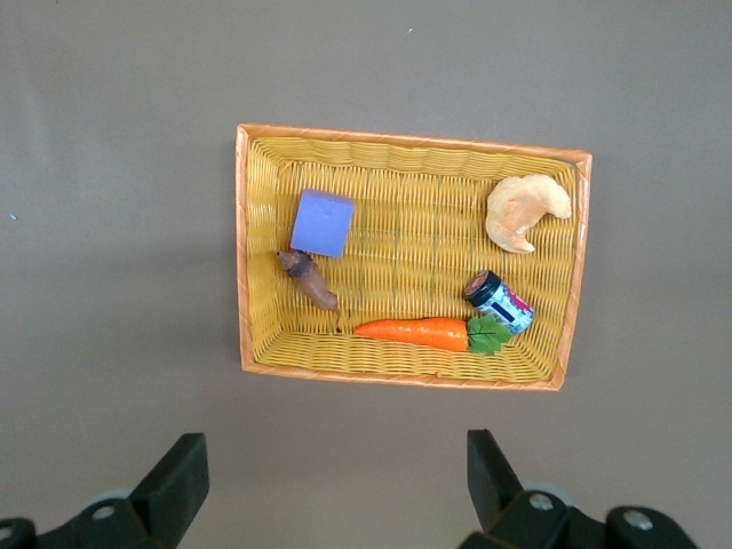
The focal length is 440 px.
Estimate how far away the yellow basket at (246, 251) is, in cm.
50.2
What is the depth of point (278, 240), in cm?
54.9
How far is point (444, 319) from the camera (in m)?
0.561
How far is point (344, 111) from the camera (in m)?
0.532
